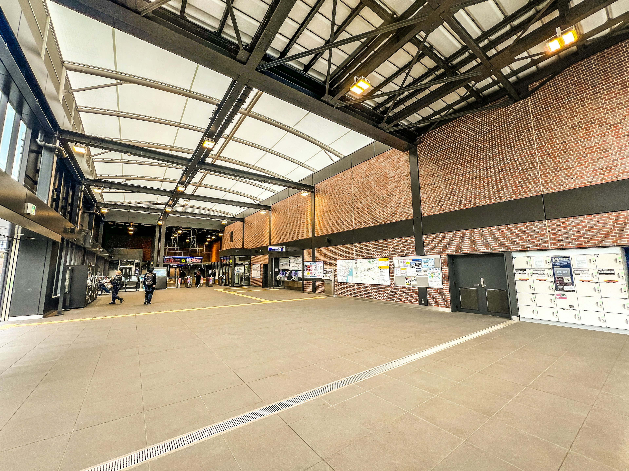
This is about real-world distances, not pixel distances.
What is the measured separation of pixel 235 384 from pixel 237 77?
6518 millimetres

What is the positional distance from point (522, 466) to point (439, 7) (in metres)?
6.66

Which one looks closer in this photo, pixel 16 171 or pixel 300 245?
pixel 16 171

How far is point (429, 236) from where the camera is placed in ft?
30.7

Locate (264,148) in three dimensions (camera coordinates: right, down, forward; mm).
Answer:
(-2448, -4238, 12219)

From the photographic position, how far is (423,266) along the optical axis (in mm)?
9438

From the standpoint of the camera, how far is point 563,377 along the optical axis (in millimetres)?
3395

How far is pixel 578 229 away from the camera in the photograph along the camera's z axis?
244 inches

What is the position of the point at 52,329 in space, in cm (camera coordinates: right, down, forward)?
(-666, 239, 640)

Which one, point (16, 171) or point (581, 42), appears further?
point (16, 171)

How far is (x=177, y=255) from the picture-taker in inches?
1334

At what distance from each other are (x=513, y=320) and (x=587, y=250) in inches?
97.3

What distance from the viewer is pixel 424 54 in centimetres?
667

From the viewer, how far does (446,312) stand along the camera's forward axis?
28.1ft

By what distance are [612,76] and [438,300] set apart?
7245 millimetres

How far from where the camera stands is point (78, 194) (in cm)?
1308

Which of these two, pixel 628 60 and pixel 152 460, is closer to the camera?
pixel 152 460

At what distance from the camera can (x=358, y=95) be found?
643 centimetres

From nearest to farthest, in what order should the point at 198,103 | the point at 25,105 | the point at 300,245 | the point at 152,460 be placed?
the point at 152,460 < the point at 25,105 < the point at 198,103 < the point at 300,245

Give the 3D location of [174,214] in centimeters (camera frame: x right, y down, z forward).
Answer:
(-1269, -193, 2283)

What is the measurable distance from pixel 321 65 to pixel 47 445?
8.51 metres

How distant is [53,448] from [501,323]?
8524 millimetres

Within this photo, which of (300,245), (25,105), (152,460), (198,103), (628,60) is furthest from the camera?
(300,245)
